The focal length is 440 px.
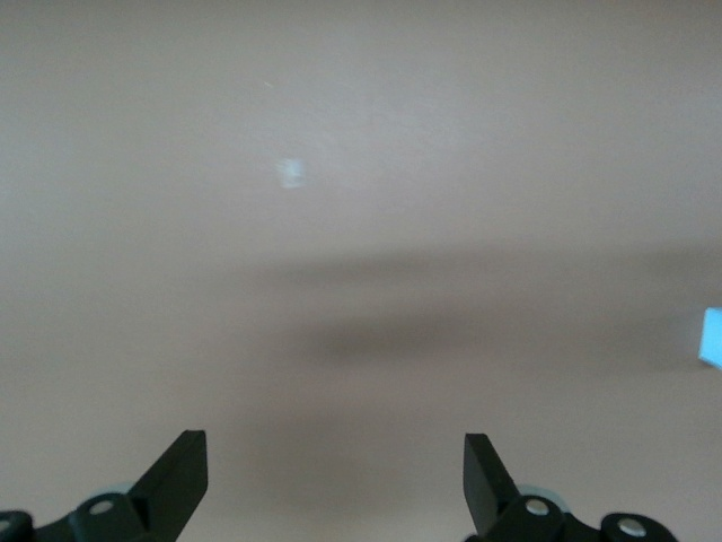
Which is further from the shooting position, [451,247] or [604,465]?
[604,465]

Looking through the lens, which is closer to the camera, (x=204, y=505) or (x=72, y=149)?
(x=72, y=149)

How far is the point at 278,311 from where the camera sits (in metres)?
0.508

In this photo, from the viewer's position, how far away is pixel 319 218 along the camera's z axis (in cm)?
48.5

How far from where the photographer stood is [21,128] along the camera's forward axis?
0.466 m

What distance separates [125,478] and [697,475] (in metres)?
0.729

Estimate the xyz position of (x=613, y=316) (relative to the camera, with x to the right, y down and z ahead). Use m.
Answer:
(0.290, 0.048, 0.507)

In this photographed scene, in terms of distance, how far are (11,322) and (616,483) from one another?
77.0cm

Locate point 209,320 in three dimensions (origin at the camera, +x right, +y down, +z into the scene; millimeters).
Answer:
(-182, 52, 511)

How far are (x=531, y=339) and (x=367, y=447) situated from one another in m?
0.241

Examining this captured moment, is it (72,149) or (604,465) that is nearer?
(72,149)

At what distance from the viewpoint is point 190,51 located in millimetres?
449

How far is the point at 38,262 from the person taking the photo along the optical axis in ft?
1.633

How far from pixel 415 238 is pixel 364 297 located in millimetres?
88

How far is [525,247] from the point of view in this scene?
491 mm

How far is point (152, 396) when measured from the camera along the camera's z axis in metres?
0.532

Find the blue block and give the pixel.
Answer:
(713, 337)

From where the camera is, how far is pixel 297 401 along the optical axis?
0.532 metres
